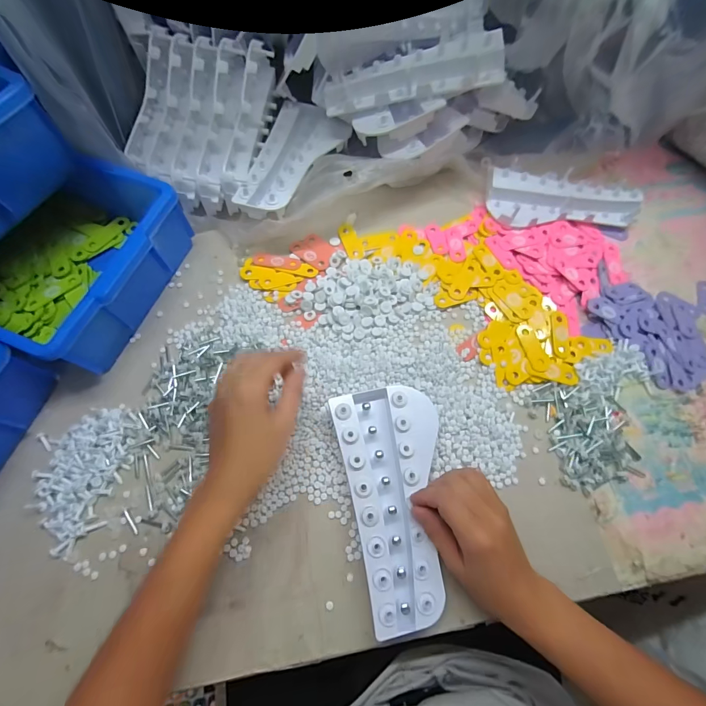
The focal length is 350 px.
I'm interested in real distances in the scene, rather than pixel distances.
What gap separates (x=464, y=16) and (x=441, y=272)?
336 millimetres

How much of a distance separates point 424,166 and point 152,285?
0.408 meters

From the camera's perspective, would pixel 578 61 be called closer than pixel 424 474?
No

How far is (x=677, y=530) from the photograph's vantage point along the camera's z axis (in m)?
0.378

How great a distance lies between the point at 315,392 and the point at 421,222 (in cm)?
32.0

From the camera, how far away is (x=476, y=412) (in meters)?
0.420

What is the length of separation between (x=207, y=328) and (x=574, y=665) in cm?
50.5

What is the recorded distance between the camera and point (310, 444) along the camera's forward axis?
40.5 cm

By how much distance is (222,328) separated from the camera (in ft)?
1.503

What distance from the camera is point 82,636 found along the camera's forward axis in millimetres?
334

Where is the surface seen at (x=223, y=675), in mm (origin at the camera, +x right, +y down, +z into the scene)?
(-121, 301, 326)

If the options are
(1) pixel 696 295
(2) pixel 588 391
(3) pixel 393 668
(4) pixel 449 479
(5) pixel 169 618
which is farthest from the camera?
(1) pixel 696 295

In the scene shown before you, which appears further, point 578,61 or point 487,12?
point 487,12

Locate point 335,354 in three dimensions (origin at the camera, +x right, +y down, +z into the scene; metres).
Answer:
(-0.023, 0.003, 0.448)

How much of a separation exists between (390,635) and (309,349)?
0.306 meters

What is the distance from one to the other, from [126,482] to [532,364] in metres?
0.498

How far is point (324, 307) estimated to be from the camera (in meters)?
0.472

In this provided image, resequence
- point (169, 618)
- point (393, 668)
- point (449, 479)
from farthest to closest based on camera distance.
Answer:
1. point (393, 668)
2. point (449, 479)
3. point (169, 618)

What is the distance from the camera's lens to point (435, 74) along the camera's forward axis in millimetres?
438

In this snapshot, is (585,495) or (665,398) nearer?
(585,495)

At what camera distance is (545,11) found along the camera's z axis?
16.75 inches

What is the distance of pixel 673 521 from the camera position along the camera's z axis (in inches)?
15.01

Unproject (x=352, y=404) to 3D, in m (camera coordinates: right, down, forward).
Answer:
(-0.001, 0.058, 0.393)
